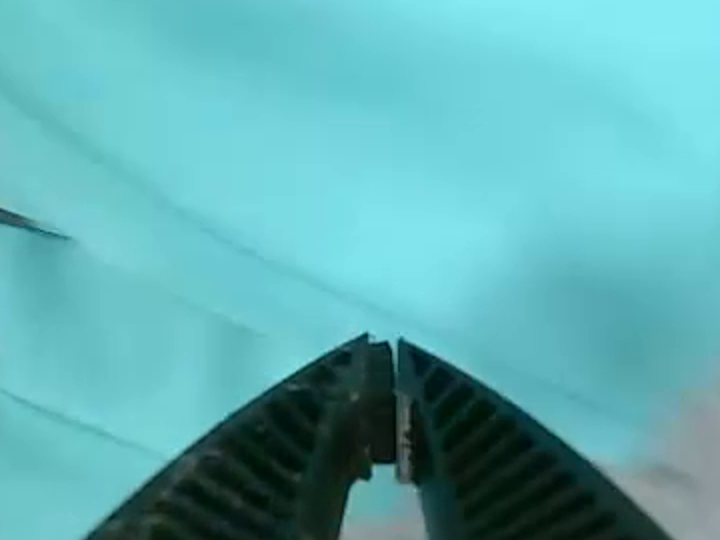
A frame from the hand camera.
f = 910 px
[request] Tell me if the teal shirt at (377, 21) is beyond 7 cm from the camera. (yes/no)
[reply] yes
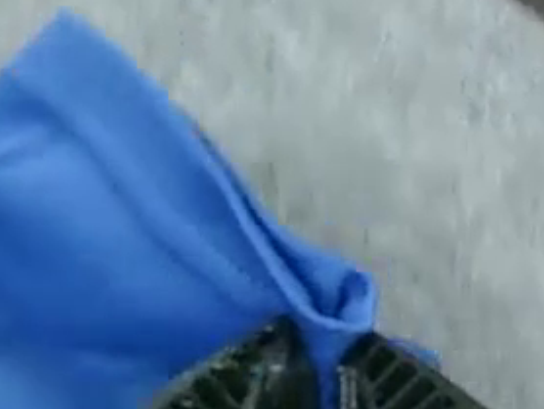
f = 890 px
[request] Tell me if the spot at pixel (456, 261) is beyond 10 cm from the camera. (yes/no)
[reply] yes
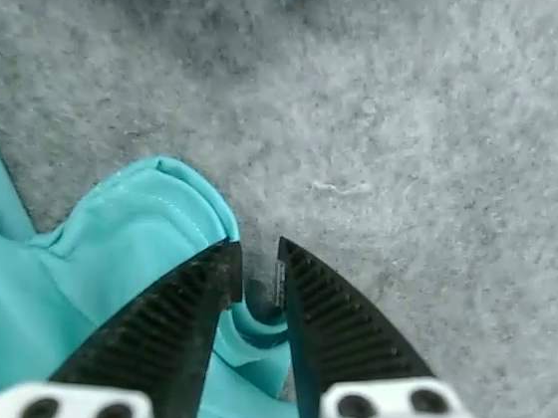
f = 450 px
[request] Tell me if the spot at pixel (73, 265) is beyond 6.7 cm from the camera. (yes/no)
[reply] yes
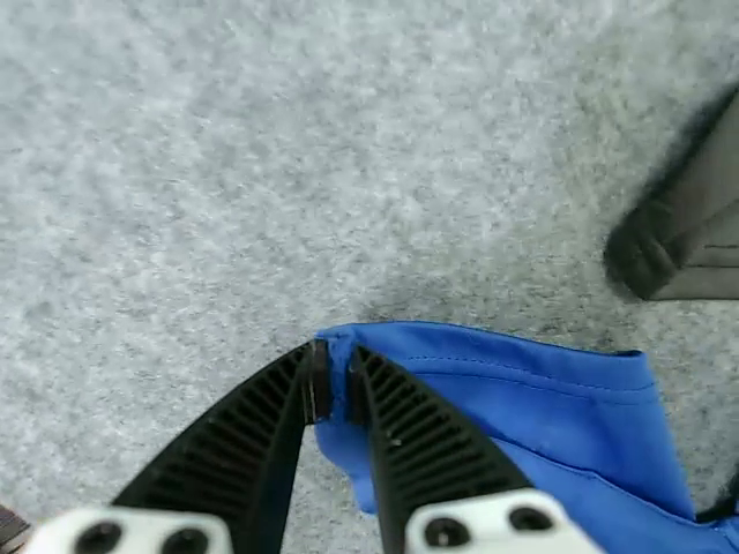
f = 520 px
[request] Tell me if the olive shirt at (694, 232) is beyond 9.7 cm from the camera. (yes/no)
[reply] yes
